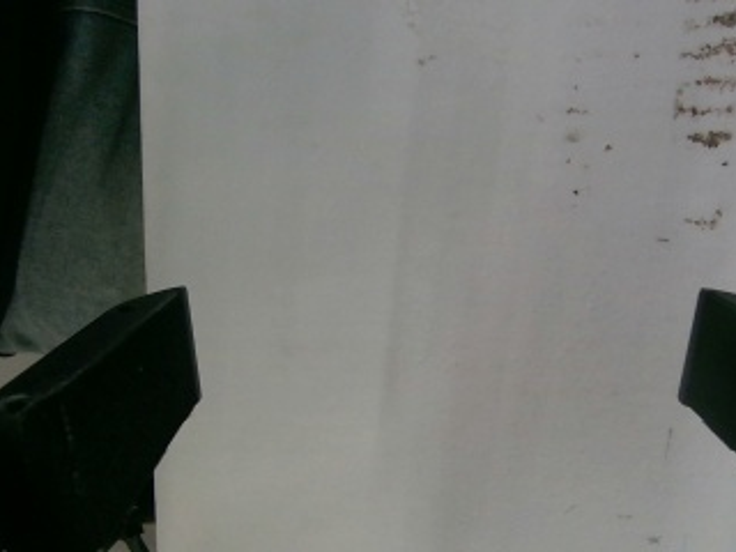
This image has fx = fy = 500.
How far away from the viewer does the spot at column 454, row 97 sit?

0.200 m

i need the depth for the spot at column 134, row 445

0.075 m

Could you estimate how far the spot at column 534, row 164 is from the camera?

0.201 m

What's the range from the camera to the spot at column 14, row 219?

0.316 m

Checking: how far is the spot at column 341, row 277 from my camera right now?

0.216 m

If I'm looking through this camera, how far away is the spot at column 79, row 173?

0.319 m

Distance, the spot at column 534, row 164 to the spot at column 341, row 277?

0.093 m

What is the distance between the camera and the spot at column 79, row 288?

0.317 m

